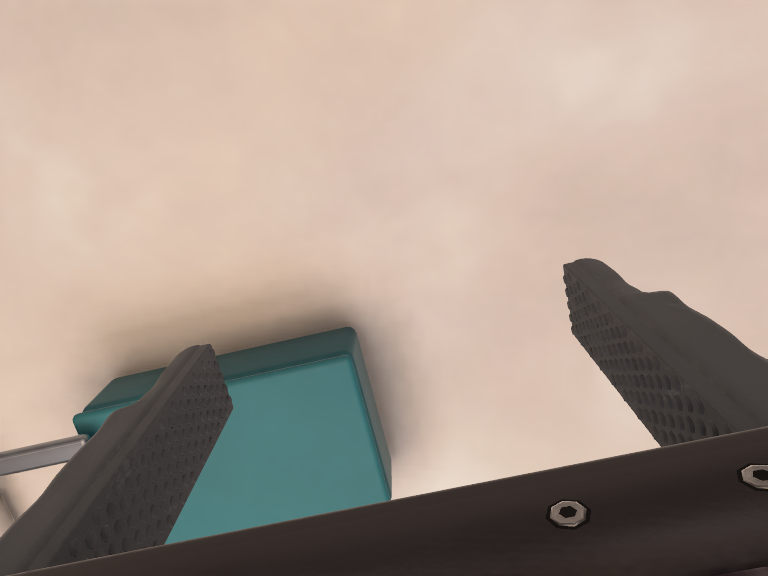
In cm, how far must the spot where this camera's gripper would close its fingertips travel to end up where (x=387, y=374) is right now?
14.4

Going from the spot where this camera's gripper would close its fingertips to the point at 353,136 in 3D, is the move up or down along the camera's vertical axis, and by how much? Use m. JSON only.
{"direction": "up", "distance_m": 0.090}

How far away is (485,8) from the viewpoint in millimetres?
270

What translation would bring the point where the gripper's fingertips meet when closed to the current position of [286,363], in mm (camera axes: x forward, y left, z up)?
(99, 49, -21)

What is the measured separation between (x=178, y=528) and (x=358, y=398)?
0.12m

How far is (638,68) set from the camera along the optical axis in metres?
0.28

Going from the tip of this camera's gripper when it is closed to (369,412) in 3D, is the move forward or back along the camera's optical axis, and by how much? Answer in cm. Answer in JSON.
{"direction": "forward", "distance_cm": 10.9}

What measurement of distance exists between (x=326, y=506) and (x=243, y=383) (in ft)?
0.25

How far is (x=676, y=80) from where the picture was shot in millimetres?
279

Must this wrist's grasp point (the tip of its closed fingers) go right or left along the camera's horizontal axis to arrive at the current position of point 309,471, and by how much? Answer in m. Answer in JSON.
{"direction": "left", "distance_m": 0.039}

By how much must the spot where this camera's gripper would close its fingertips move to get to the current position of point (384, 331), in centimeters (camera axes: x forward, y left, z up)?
(13.3, 0.2, -0.8)

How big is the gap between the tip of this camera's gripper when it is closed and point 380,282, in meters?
0.13

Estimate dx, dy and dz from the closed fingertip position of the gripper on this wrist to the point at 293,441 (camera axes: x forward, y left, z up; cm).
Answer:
(10.1, 4.6, -5.9)

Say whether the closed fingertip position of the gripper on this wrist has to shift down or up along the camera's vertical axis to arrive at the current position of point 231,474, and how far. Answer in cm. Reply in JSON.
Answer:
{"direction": "down", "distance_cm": 7.6}

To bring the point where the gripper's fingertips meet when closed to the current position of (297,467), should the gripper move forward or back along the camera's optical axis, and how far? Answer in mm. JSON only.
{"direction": "forward", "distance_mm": 105}

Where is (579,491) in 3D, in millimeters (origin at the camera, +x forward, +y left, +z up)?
(67, -22, -23)

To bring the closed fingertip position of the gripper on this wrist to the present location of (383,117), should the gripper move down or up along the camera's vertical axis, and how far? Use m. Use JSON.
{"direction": "up", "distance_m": 0.098}

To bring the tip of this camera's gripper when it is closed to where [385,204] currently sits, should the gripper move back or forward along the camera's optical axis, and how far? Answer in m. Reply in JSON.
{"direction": "forward", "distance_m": 0.112}

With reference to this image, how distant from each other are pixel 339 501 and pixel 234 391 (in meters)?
0.08

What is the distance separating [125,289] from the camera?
1.022 ft
